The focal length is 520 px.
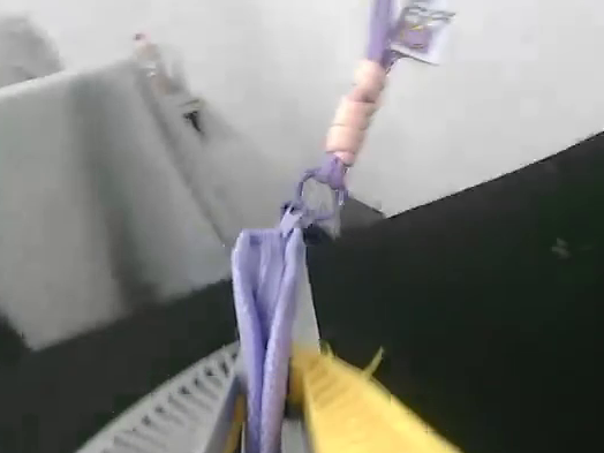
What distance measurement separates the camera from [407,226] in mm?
523

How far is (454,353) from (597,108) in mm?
635

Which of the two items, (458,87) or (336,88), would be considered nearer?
(458,87)

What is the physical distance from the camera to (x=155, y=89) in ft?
2.169

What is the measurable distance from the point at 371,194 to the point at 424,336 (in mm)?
1353

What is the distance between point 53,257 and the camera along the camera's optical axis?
2.192 ft

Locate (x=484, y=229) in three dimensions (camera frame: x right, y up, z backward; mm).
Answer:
(173, -3, -504)

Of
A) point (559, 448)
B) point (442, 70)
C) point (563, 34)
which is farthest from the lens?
point (442, 70)

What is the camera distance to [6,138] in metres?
0.597

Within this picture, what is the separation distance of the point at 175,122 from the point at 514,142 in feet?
2.242

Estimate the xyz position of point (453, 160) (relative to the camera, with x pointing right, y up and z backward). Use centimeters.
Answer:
(35.9, 15.6, -124.7)

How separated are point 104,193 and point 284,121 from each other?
4.393 feet

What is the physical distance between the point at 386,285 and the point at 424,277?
0.112 ft

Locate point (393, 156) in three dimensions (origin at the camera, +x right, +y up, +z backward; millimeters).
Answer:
(264, 203, -1508)

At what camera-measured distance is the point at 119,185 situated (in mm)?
679

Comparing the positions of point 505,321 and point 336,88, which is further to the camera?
point 336,88

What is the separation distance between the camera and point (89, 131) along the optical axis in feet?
2.087

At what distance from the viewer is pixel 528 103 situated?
967 mm

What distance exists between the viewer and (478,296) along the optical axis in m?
0.434

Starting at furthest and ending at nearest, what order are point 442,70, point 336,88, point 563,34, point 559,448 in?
1. point 336,88
2. point 442,70
3. point 563,34
4. point 559,448

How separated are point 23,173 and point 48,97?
96 mm

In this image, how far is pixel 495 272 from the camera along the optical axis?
17.94 inches

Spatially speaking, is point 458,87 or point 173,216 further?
point 458,87
